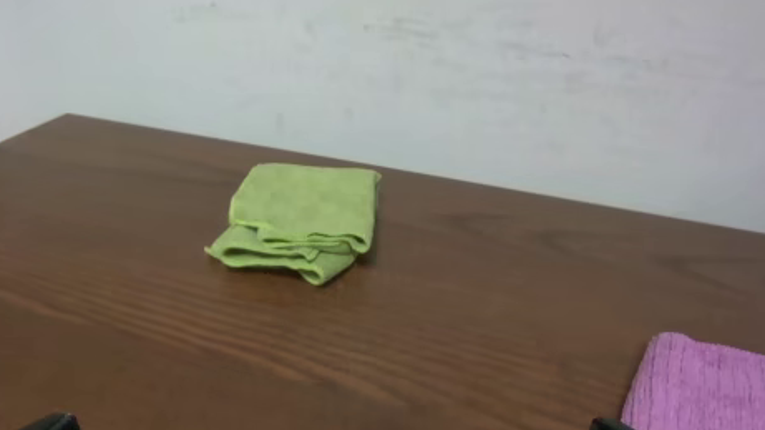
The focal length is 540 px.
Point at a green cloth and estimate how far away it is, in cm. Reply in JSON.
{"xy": [302, 208], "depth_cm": 44.9}
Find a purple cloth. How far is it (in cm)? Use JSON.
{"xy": [719, 400], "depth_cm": 34.2}
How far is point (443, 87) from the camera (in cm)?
59.3
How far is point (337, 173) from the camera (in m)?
0.504
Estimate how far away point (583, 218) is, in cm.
55.2
